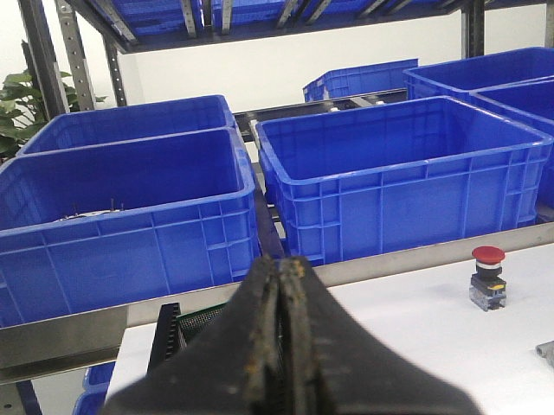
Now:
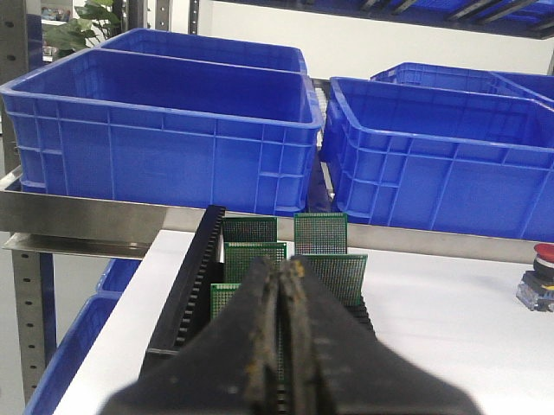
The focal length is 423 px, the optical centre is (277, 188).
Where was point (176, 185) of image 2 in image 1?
[129, 281]
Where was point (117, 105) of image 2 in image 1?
[48, 227]
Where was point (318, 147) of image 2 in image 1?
[263, 191]
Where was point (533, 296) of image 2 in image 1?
[484, 298]
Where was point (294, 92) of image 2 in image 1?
[226, 147]
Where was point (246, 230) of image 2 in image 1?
[203, 322]
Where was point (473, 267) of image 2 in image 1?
[428, 278]
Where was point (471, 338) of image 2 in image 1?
[436, 360]
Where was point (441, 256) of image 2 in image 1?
[397, 273]
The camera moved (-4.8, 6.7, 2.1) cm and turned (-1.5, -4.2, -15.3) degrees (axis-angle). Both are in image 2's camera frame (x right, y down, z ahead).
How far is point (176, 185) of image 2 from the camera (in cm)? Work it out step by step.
In image 1: (129, 281)
Lens distortion: small
Corrected for the turn = (129, 281) rotated by (1.5, 4.2, 15.3) degrees = (146, 230)
Shift in y = 230 - 185 = 45 px
Pixels from centre = 230 - 188 = 42 px
Depth = (focal length × move down - pixels from centre × move ahead) / shift = (423 × 6.7 - 42 × 2.1) / 45 = (2834.1 - 88.2) / 45 = 2745.9 / 45 = 61.0 cm
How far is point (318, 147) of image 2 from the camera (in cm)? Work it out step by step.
In image 1: (263, 191)
Lens distortion: small
Corrected for the turn = (263, 191) rotated by (1.5, 4.2, 15.3) degrees = (295, 180)
Shift in y = 180 - 147 = 33 px
Pixels from centre = 180 - 188 = -8 px
Depth = (focal length × move down - pixels from centre × move ahead) / shift = (423 × 6.7 - (-8) × 2.1) / 33 = (2834.1 - (-16.8)) / 33 = 2850.9 / 33 = 86.4 cm
